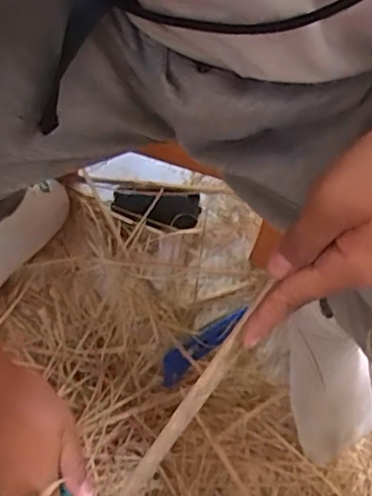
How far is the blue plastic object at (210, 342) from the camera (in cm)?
68.7
